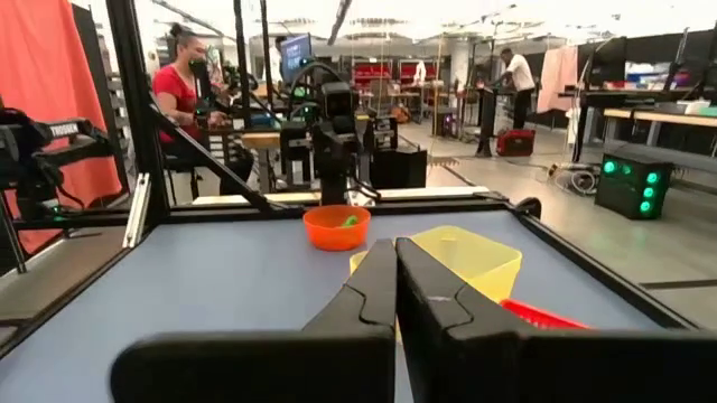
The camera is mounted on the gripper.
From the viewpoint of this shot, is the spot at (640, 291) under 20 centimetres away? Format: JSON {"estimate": false}
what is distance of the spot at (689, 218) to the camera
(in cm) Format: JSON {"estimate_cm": 291.5}
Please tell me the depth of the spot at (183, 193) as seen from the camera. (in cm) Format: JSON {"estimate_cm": 284.5}
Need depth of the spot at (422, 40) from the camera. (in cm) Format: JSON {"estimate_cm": 458.8}
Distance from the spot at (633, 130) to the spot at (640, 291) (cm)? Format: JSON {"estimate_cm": 379.2}
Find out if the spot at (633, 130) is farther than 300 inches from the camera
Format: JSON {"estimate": false}
